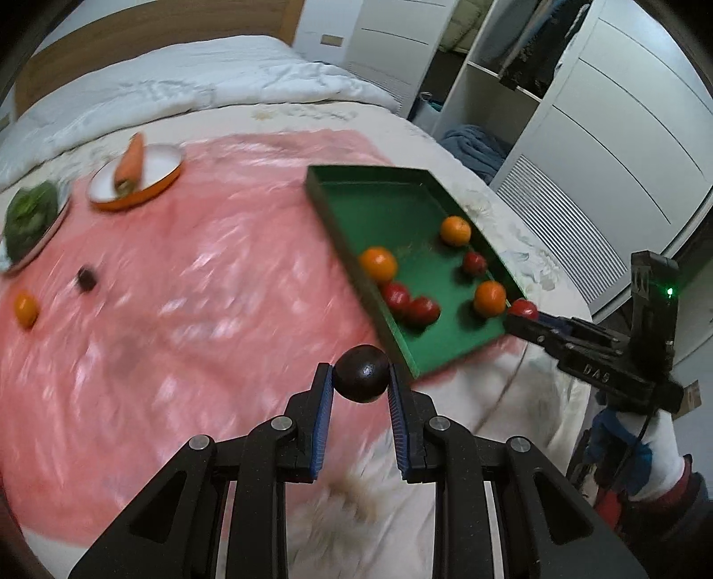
> If you measured straight from point column 170, row 311 to point column 160, row 235 with a ruler, what would you get in cm?
10.8 cm
> If you measured straight from point column 157, row 242 to point column 358, row 478 with a ruler, what would you get in cm?
30.6 cm
> If you measured straight from point column 305, row 164 to point column 295, row 518 with a ruler, what would you get in cm?
44.5 cm
> Can you tell if point column 157, row 242 is more than 40 cm away from the camera?
No
> Can you tell how far point column 305, row 164 is from the camera in cm?
38.7 cm
> How much farther into the scene does point column 170, row 311 lie than point column 295, row 518 in cm?
5.4 cm
> As seen in the photo, which lies farther from the camera: point column 160, row 235 or point column 210, row 376?
Point column 160, row 235
> How far back from the lens is point column 358, row 478 in cm?
18.1 cm
